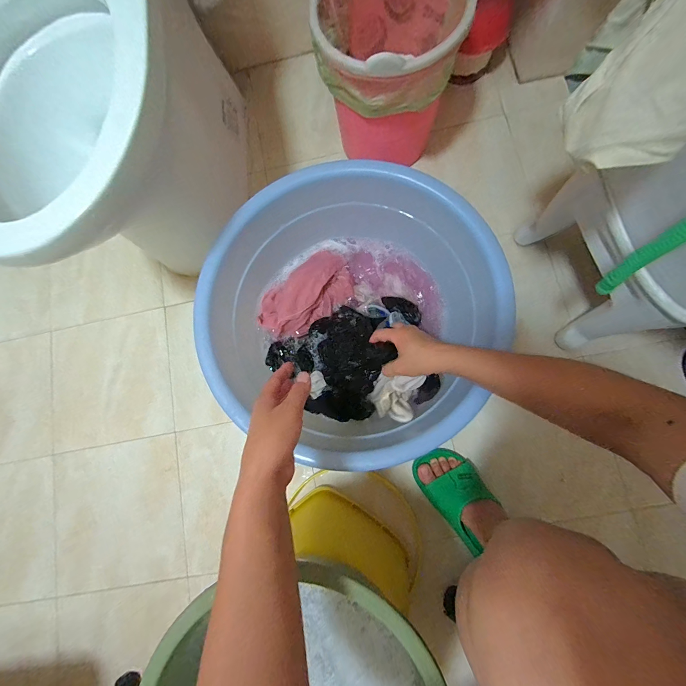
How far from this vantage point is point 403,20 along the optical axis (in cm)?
59.2

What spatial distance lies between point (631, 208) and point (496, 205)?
13.79 inches

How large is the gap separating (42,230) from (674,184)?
689 millimetres

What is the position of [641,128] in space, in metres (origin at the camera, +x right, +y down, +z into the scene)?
(0.236, -0.170, 0.239)

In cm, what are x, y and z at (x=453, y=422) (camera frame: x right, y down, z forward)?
(16.7, 11.9, 45.4)

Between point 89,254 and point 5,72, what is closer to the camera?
point 5,72

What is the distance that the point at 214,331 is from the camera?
0.50m

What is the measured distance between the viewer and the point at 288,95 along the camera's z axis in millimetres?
757

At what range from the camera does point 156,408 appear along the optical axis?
0.68 m

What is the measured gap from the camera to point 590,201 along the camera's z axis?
1.516ft

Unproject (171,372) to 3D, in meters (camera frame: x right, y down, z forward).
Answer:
(-0.394, 0.068, 0.694)

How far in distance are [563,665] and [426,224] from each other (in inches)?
22.36

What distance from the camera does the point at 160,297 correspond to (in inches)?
28.64

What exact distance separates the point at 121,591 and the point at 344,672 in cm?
54.1

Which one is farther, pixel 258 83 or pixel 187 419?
pixel 258 83

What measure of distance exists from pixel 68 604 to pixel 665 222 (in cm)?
119.3

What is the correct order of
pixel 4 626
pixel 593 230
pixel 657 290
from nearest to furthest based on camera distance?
pixel 657 290
pixel 593 230
pixel 4 626

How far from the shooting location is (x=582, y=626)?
0.547 ft

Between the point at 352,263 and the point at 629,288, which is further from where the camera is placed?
the point at 352,263

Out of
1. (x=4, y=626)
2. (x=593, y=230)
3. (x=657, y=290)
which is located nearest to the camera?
(x=657, y=290)

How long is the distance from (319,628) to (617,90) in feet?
2.08

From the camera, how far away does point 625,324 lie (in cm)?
49.5

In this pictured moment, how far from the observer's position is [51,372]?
713 mm
